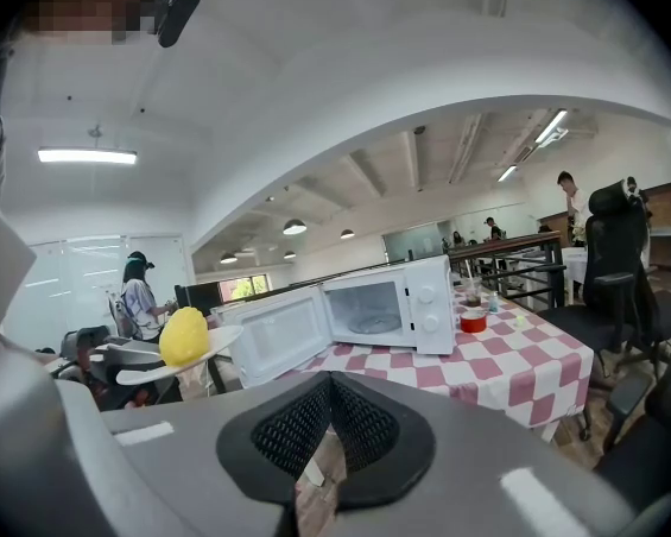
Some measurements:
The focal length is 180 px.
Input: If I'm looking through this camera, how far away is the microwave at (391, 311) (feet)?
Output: 2.5 feet
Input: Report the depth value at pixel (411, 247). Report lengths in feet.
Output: 18.0 feet
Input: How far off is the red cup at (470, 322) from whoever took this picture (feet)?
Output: 1.6 feet
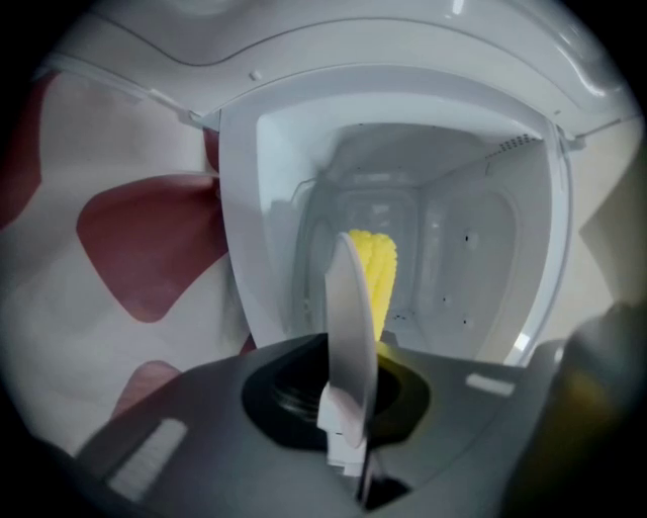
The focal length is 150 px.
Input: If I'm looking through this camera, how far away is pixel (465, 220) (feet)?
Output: 0.6 feet
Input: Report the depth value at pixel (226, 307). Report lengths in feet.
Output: 0.3 feet
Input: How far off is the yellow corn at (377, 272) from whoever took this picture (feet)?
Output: 0.4 feet
